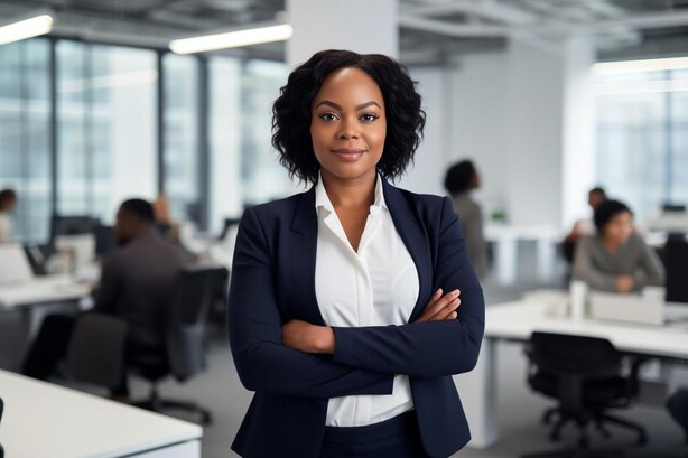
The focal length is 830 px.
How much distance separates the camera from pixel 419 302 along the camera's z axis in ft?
5.57

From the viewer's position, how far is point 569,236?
8.57m

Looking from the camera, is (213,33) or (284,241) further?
(213,33)

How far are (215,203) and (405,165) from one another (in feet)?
40.1

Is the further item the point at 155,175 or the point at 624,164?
the point at 624,164

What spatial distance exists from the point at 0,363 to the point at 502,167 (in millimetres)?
10212

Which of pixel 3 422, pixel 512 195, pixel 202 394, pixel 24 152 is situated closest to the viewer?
pixel 3 422

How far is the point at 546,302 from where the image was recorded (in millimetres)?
5397

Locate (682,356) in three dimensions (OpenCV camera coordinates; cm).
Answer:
(165, 62, 403)

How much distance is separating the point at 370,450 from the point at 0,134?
10.6 metres

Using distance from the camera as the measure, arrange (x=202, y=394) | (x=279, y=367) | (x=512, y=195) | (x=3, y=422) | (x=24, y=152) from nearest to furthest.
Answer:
(x=279, y=367)
(x=3, y=422)
(x=202, y=394)
(x=24, y=152)
(x=512, y=195)

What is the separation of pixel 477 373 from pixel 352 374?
3.37 m

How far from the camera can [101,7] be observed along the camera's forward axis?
11.2 meters

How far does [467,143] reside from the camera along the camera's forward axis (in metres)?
15.4

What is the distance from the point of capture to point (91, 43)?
1182cm

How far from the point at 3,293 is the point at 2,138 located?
605 centimetres

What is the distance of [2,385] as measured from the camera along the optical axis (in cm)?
305

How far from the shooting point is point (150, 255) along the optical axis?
497 centimetres

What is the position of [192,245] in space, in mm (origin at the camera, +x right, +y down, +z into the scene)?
(-1636, 181, 8955)

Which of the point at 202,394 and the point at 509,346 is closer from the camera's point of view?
the point at 202,394

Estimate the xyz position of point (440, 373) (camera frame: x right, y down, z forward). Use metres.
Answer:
(0.19, 0.29, 1.66)

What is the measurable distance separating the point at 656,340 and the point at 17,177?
931 centimetres

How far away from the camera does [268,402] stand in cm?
166
